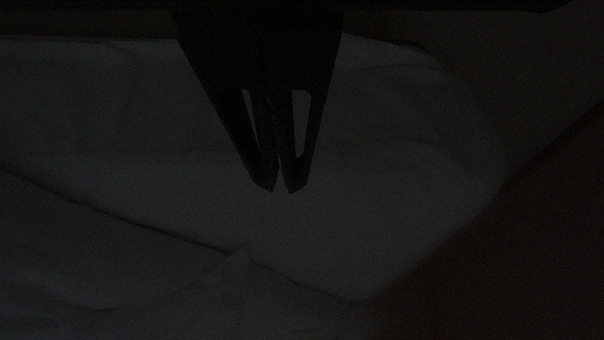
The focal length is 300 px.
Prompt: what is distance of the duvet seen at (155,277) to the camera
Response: 51.7 centimeters

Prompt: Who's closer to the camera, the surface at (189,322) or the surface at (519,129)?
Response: the surface at (189,322)

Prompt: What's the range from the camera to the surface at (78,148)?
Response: 43.8 centimeters

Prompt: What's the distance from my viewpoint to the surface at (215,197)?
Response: 47.1 centimeters

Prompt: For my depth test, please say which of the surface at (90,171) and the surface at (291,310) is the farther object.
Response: the surface at (291,310)

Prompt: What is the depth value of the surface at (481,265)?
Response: 169.4 centimeters

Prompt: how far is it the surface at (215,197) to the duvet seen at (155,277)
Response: 19.1 centimeters

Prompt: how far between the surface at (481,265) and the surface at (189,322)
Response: 165.2 centimeters

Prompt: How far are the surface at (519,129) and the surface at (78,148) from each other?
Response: 138.7 centimeters

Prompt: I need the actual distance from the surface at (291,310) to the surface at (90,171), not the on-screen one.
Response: 63.3 centimeters

